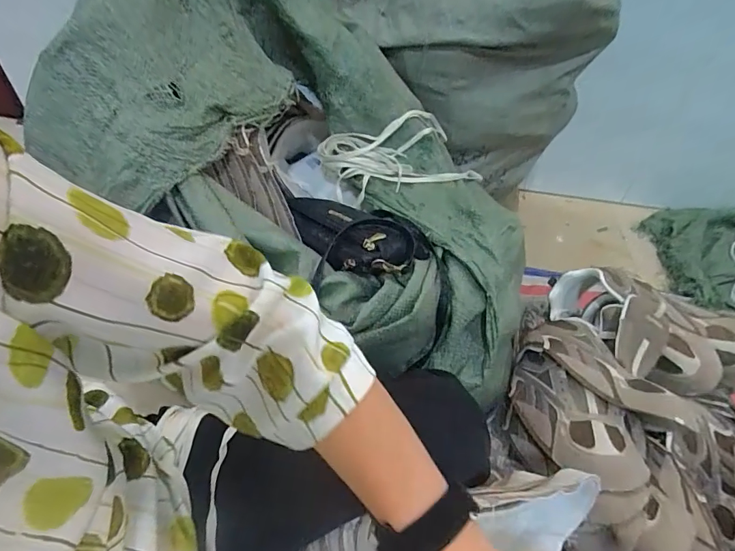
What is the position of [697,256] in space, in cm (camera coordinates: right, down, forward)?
(87.9, -5.0, 112.4)

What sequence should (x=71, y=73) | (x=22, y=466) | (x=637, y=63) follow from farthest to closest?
(x=637, y=63), (x=71, y=73), (x=22, y=466)

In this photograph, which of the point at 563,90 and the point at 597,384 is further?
the point at 563,90

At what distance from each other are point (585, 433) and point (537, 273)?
24.64 inches

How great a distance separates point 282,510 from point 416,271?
0.28m

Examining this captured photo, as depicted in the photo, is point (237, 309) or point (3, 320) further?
point (237, 309)

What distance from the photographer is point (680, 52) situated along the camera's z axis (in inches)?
41.14

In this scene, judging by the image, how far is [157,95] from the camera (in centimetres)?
48.1

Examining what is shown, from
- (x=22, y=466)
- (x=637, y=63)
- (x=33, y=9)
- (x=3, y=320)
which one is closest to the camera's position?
(x=3, y=320)

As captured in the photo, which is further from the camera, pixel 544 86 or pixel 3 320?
pixel 544 86

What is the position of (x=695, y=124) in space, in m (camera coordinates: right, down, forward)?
(0.913, -0.420, 1.176)

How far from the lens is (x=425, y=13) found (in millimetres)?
620

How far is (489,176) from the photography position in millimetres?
855

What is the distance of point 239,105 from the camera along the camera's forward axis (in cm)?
51.0

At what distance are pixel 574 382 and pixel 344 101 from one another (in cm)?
50.7

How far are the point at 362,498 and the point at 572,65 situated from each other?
750 millimetres

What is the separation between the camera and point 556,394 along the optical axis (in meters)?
0.58

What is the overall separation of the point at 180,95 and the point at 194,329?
37.1 centimetres

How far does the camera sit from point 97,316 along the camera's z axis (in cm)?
19.7

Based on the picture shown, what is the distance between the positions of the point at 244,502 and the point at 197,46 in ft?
1.68

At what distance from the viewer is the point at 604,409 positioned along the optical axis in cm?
56.0

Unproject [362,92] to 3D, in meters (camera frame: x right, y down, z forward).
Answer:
(-0.007, -0.269, 0.621)

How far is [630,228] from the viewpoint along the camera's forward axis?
47.45 inches
